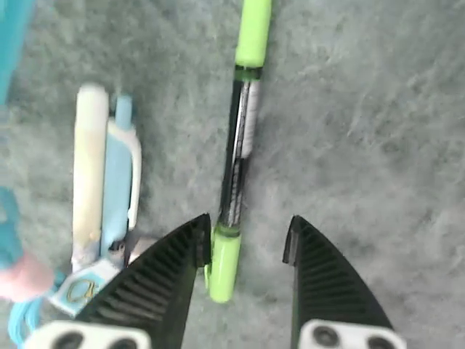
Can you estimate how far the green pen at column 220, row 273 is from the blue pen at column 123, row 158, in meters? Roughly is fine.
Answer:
0.07 m.
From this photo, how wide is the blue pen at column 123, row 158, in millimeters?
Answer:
15 mm.
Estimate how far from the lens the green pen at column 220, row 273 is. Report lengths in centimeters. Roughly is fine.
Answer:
15 cm.
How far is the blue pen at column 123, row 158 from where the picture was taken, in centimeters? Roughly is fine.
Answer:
13 cm.
